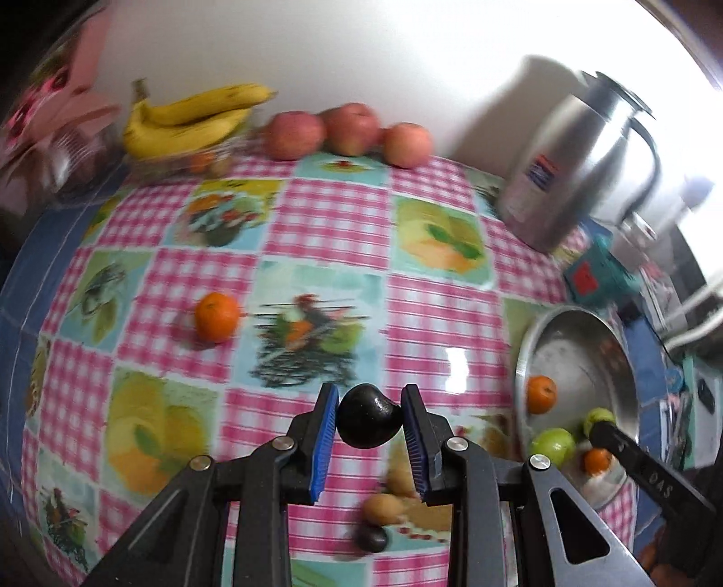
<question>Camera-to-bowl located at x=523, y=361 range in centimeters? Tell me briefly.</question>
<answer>I'd estimate 20.9 centimeters.</answer>
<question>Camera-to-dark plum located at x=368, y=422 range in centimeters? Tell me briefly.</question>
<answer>I'd estimate 10.8 centimeters.</answer>
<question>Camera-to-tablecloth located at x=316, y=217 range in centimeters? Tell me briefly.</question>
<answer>I'd estimate 27.5 centimeters.</answer>
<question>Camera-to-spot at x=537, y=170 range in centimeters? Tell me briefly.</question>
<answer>I'd estimate 25.3 centimeters.</answer>
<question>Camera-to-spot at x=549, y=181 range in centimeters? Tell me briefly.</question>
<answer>I'd estimate 24.6 centimeters.</answer>
